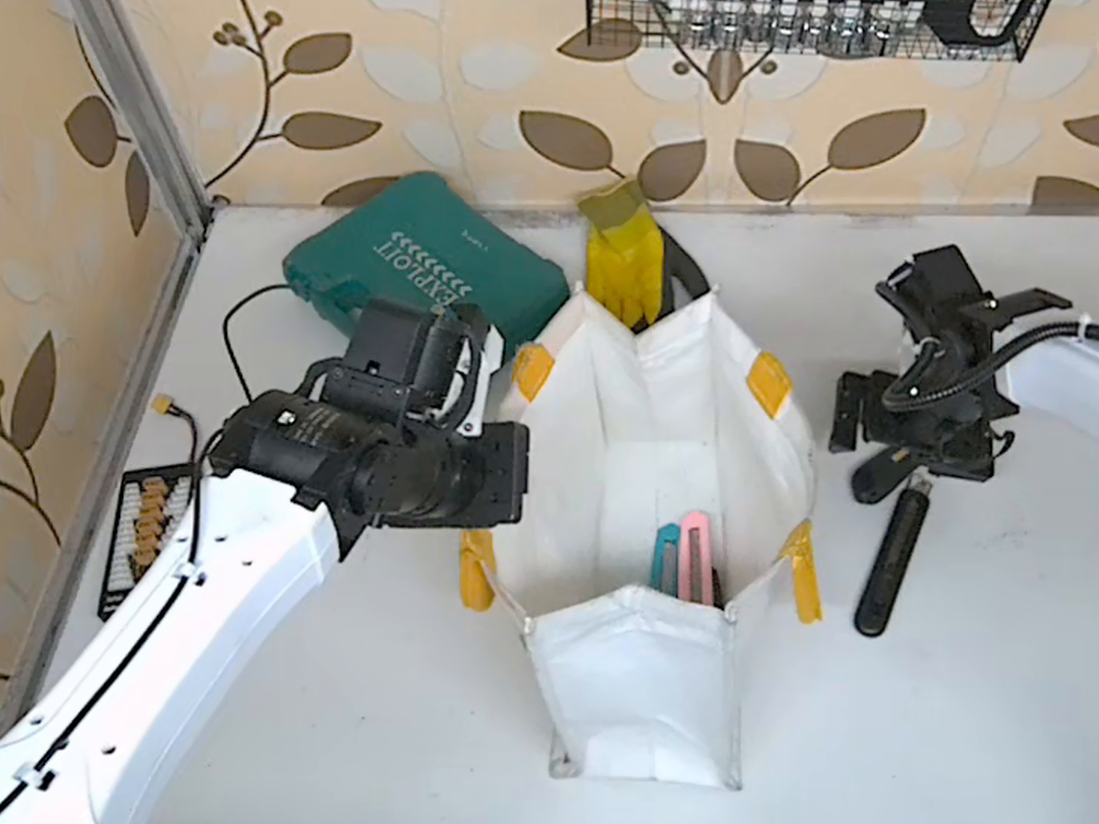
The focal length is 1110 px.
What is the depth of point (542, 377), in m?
0.842
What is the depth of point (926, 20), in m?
0.888
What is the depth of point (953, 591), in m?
0.952
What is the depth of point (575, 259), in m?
1.182
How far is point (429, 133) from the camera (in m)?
1.182
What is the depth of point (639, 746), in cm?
84.1
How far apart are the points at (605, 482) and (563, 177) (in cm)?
37.8
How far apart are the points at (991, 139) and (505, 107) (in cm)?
51.9
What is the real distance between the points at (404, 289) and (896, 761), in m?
0.620
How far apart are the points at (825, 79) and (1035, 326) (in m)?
0.472
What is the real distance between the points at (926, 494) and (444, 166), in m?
0.618
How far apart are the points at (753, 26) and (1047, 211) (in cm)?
53.5
